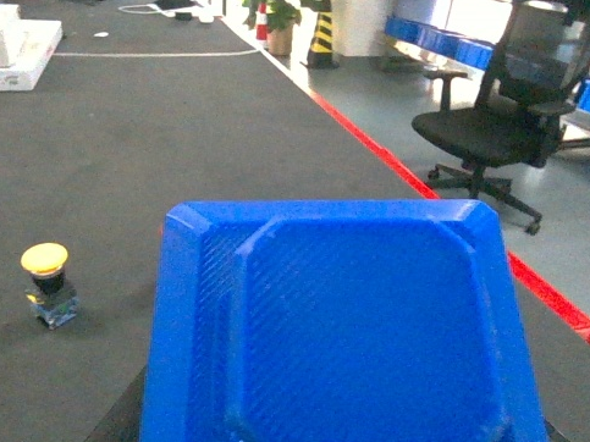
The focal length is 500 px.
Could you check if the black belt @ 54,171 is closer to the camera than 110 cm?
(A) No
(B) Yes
(B)
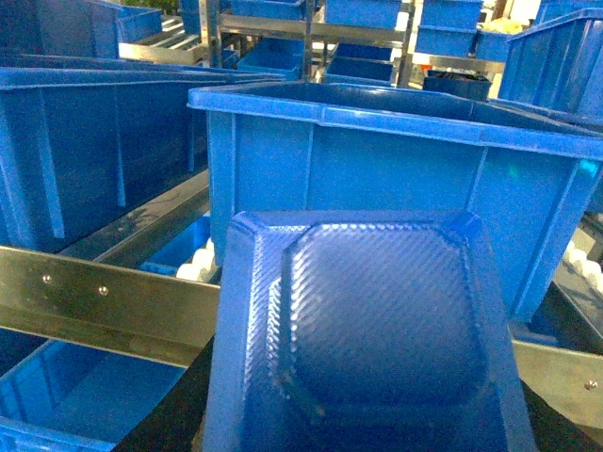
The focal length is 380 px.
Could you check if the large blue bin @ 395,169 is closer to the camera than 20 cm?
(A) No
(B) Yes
(A)
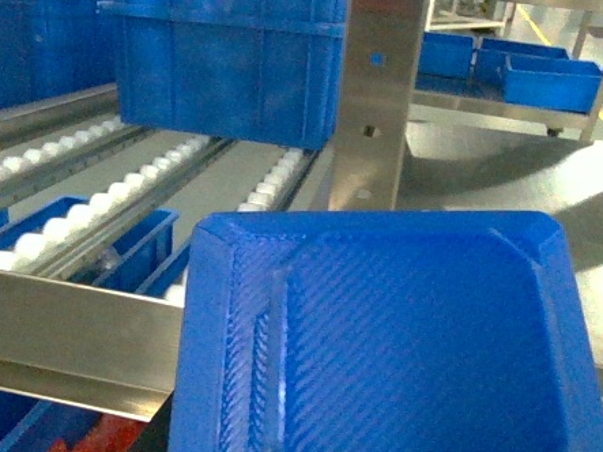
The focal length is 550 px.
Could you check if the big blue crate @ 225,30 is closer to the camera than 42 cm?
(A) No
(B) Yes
(A)
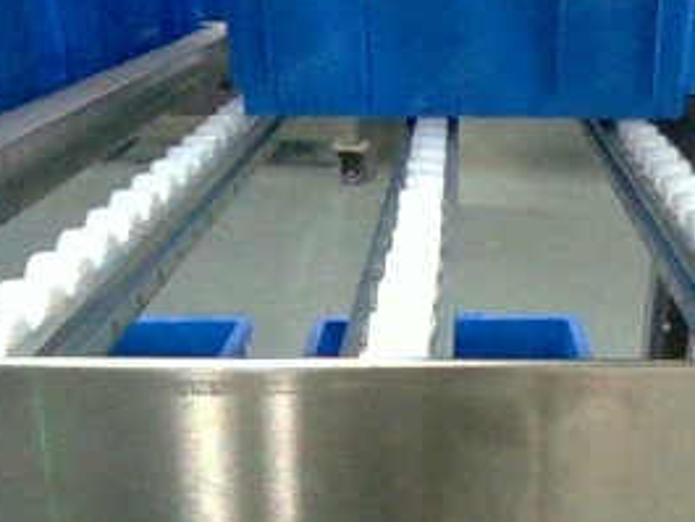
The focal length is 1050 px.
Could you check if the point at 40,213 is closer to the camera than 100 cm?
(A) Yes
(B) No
(A)
